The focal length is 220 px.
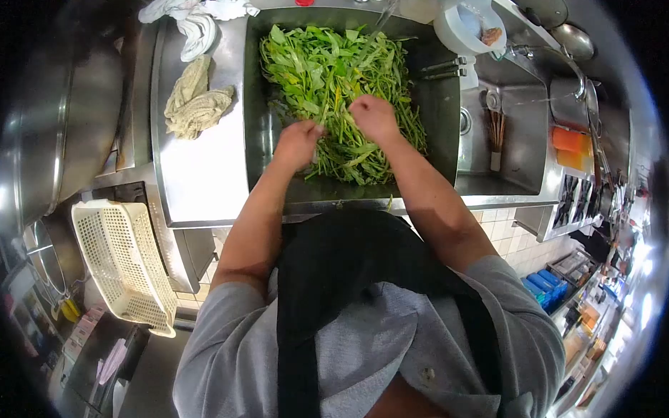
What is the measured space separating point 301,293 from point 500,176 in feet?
3.43

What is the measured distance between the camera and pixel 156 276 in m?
0.42

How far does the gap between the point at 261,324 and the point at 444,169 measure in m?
0.57

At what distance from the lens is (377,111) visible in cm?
38.2

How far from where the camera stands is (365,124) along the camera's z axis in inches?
15.69

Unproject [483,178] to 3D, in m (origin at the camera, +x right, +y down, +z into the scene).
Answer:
(0.690, -0.144, 0.846)

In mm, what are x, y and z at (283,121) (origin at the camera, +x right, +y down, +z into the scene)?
(-171, -299, 697)

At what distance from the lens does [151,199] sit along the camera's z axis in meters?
0.44

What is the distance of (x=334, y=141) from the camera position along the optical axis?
626 millimetres

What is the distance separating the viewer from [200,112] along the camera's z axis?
0.34 meters

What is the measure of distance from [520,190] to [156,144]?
1.41 metres

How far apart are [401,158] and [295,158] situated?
0.617 ft

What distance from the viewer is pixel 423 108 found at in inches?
24.61

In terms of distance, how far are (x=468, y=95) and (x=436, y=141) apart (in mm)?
433

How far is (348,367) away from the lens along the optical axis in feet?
0.45

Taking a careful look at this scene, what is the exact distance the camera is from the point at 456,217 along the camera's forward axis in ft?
1.00

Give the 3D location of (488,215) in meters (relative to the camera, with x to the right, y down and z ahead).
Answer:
(1.331, 0.050, 1.571)

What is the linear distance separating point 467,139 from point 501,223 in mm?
1348
